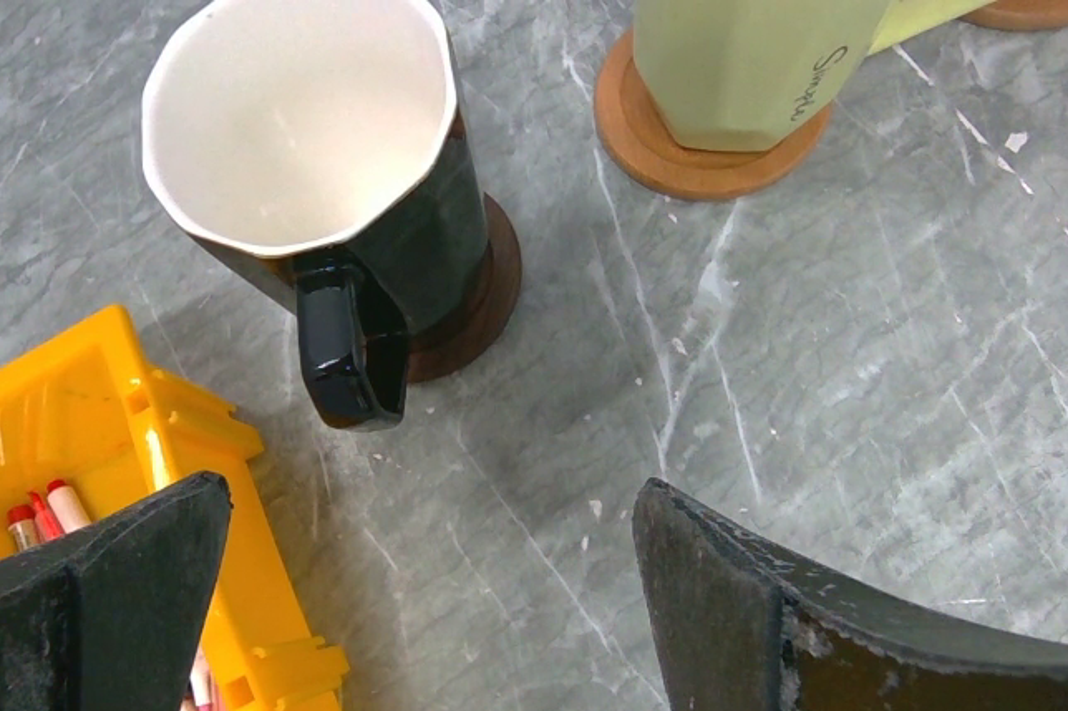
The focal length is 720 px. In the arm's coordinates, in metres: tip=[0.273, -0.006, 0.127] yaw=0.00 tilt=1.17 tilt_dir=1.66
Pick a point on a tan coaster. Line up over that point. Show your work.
Tan coaster: pixel (684, 173)
Spot straight below the gripper: (502, 537)
Offset right in the image ≈ 0.073 m
Offset up in the image ≈ 0.136 m
Image right, in the arm's axes = (cos(yaw), sin(yaw)) = (cos(0.00), sin(0.00)) = (1.000, 0.000)
Image up, in the arm's axes = (-sin(yaw), cos(yaw)) = (0.000, 1.000)
Move = offset right · image right + offset up · image up = 0.073 · (1.000, 0.000) + 0.136 · (0.000, 1.000) = (0.073, 0.136) m
Target = tip + move = (0.273, -0.006) + (0.073, 0.136) = (0.346, 0.130) m
Length of the move = √(0.073² + 0.136²) = 0.154 m
Lined up before moving (within 0.02 m)? 0.154 ≥ 0.02, so no
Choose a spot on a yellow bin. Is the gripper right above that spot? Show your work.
Yellow bin: pixel (78, 415)
Spot straight below the gripper: (502, 537)
Offset right in the image ≈ -0.143 m
Offset up in the image ≈ 0.038 m
Image right, in the arm's axes = (cos(yaw), sin(yaw)) = (cos(0.00), sin(0.00)) = (1.000, 0.000)
Image up, in the arm's axes = (-sin(yaw), cos(yaw)) = (0.000, 1.000)
Move = offset right · image right + offset up · image up = -0.143 · (1.000, 0.000) + 0.038 · (0.000, 1.000) = (-0.143, 0.038) m
Target = tip + move = (0.273, -0.006) + (-0.143, 0.038) = (0.130, 0.032) m
Length of the move = √((-0.143)² + 0.038²) = 0.148 m
Lined up (within 0.02 m)? 0.148 ≥ 0.02, so no
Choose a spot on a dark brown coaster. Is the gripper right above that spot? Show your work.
Dark brown coaster: pixel (465, 335)
Spot straight below the gripper: (502, 537)
Offset right in the image ≈ -0.012 m
Offset up in the image ≈ 0.074 m
Image right, in the arm's axes = (cos(yaw), sin(yaw)) = (cos(0.00), sin(0.00)) = (1.000, 0.000)
Image up, in the arm's axes = (-sin(yaw), cos(yaw)) = (0.000, 1.000)
Move = offset right · image right + offset up · image up = -0.012 · (1.000, 0.000) + 0.074 · (0.000, 1.000) = (-0.012, 0.074) m
Target = tip + move = (0.273, -0.006) + (-0.012, 0.074) = (0.261, 0.068) m
Length of the move = √((-0.012)² + 0.074²) = 0.075 m
Lined up (within 0.02 m)? 0.075 ≥ 0.02, so no
